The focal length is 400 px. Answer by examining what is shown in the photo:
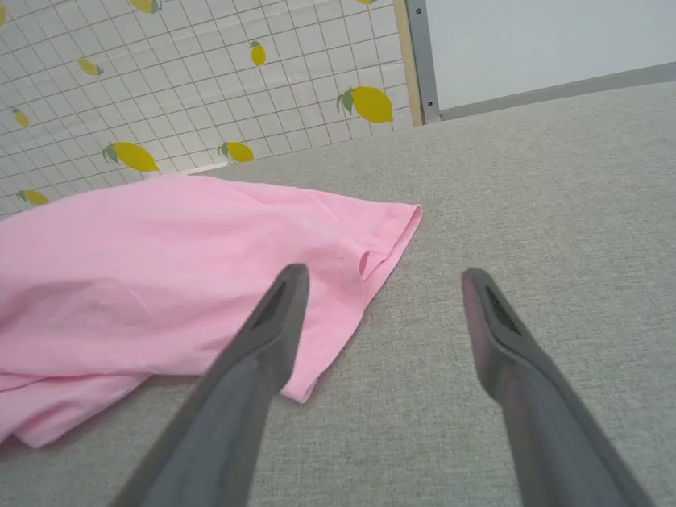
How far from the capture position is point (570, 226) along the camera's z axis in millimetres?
227

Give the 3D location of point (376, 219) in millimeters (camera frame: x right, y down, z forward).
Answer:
(27, -23, 265)

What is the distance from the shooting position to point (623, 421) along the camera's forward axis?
0.15 meters

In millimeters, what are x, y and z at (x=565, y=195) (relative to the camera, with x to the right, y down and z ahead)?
(149, -38, 247)

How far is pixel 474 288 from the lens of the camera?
0.325ft

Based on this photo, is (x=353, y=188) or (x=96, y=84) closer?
(x=353, y=188)

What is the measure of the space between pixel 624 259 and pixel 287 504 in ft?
0.66

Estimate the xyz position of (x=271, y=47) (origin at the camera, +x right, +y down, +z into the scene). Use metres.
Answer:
(-0.130, -0.413, 0.793)

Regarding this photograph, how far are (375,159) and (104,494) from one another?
0.29m

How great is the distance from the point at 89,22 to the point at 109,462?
0.89 meters

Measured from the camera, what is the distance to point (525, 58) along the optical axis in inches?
36.07

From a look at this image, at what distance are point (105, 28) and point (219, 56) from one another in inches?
8.74

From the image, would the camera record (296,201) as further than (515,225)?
Yes

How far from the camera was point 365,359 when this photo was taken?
0.20 meters

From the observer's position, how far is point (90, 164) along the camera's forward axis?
3.320 feet

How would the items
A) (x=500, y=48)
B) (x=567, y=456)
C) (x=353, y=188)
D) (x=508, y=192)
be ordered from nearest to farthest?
(x=567, y=456), (x=508, y=192), (x=353, y=188), (x=500, y=48)

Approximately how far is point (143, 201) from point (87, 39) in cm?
76.4

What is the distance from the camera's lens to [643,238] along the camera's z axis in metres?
0.21

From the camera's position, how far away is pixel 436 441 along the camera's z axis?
6.44 inches

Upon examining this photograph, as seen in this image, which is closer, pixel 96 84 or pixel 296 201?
pixel 296 201

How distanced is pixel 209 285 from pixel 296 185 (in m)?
0.15

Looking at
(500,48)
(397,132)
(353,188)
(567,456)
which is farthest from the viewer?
(500,48)

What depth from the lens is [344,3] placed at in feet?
2.39
